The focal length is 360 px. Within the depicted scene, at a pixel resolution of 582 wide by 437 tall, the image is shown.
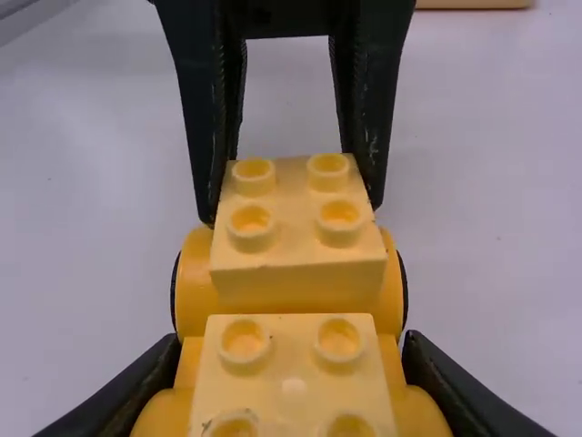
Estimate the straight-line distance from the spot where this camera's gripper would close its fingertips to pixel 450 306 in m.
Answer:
0.06

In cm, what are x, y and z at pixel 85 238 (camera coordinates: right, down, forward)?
(-8.2, 0.6, 14.1)

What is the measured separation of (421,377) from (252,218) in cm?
5.2

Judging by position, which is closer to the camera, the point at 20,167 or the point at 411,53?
the point at 20,167

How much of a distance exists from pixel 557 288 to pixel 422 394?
0.276 feet

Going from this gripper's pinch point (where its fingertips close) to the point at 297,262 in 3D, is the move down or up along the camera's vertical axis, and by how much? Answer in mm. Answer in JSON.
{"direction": "up", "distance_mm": 27}

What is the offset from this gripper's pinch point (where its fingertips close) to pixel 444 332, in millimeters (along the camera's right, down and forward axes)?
(46, -1, 15)

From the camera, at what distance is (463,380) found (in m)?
0.07

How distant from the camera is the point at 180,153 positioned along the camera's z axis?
18.2cm

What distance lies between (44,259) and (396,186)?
0.15 metres

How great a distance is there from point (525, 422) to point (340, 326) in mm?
32

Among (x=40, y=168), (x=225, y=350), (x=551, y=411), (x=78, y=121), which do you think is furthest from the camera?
(x=78, y=121)

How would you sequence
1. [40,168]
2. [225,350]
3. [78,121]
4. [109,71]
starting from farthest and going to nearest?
[109,71]
[78,121]
[40,168]
[225,350]

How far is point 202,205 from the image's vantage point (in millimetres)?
81

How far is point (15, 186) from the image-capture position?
16.6 centimetres

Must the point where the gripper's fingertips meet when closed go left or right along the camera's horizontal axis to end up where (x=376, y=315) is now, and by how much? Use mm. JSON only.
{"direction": "right", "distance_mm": 19}

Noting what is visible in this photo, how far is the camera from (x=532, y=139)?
0.18 m

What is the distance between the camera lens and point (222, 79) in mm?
78

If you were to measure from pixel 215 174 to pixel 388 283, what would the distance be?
48mm

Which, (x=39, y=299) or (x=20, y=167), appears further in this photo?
(x=20, y=167)

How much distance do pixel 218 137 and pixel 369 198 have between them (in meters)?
0.04

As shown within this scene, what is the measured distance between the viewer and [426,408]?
65 mm

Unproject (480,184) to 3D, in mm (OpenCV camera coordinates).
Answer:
(85, -17, 160)

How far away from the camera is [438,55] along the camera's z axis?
27.0 cm

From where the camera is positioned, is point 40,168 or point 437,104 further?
point 437,104

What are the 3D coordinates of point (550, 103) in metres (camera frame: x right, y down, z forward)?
(0.156, -0.072, 0.212)

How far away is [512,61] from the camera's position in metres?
0.26
